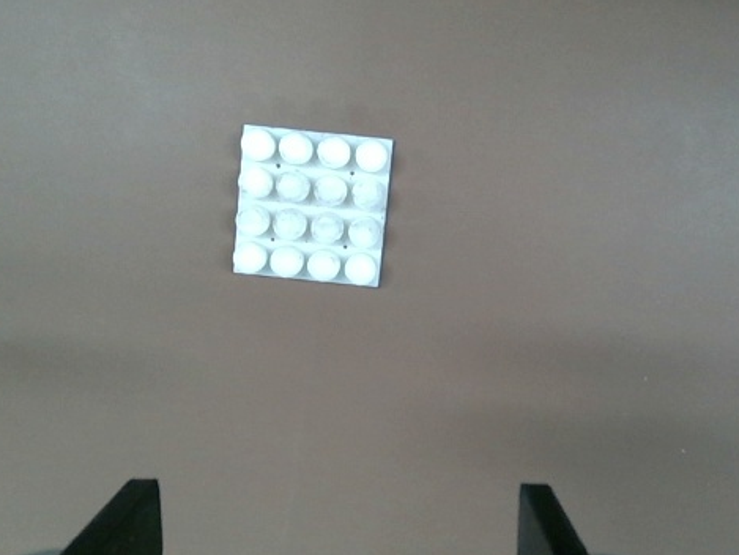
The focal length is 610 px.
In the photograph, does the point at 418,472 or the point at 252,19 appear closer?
the point at 252,19

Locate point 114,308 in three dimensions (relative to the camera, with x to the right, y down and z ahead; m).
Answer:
(-0.226, 0.027, 0.546)

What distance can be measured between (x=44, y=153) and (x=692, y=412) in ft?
2.016

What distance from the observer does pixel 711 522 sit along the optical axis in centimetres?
54.8

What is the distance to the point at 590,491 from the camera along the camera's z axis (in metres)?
0.549

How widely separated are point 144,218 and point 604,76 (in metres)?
0.412

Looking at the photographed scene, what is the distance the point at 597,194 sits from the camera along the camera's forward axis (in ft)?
1.699

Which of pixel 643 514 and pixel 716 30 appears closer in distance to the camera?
pixel 716 30

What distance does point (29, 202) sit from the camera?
1.760ft

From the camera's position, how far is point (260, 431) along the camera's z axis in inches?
21.86

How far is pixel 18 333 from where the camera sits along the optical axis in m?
0.552

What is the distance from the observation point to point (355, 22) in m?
0.508

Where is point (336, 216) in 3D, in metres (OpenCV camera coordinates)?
(-0.028, -0.052, 0.519)

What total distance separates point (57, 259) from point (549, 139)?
441mm

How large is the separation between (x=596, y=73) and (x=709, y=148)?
117 millimetres

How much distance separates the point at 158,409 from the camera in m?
0.556

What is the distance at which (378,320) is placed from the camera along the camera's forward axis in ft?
1.770

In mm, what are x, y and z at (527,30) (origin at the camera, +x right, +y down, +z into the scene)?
(132, -206, 503)

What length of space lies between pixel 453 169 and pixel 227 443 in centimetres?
31.8

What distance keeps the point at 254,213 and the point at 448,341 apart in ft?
0.660

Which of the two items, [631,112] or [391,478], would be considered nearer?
[631,112]
